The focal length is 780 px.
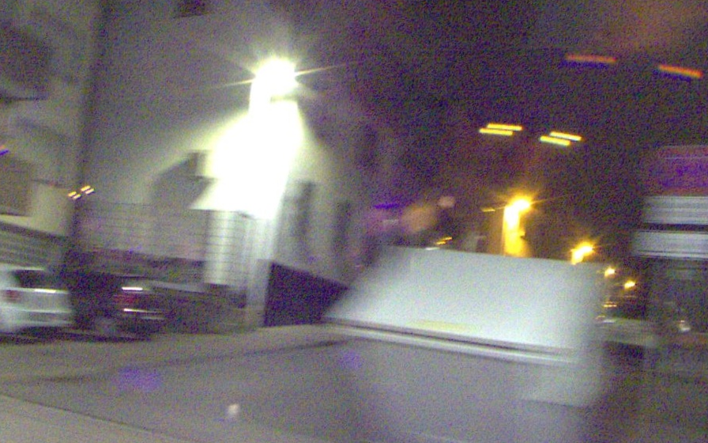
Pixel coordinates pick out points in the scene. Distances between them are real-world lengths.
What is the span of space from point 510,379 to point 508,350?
36cm

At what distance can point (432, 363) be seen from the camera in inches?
281

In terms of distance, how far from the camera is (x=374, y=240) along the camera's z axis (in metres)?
26.6

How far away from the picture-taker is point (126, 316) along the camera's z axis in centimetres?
1562

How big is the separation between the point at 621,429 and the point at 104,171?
53.5 ft

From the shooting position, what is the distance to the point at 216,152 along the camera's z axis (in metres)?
20.8

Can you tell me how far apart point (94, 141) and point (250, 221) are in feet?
20.0

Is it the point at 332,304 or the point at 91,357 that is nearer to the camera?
the point at 91,357

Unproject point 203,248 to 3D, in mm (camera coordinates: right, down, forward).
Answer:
(-3745, 609, 19168)

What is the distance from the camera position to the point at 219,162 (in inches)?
818

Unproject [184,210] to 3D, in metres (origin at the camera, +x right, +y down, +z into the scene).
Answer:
(-4.31, -0.30, 19.57)

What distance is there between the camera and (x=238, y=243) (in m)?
20.2

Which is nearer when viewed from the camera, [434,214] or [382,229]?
[382,229]

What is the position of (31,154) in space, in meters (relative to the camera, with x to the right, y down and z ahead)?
(-8.38, -1.72, 19.60)

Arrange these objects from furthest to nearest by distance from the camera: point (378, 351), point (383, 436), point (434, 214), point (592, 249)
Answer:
1. point (592, 249)
2. point (434, 214)
3. point (383, 436)
4. point (378, 351)

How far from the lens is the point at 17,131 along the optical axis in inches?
755

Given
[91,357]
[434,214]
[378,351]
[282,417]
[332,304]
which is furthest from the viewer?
[434,214]

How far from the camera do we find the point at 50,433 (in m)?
7.07

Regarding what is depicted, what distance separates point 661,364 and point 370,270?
353 inches

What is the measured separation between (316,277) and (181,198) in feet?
14.7

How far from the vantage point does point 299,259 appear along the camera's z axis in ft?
70.3

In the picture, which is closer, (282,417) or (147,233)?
(282,417)

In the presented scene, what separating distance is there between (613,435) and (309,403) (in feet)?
12.9
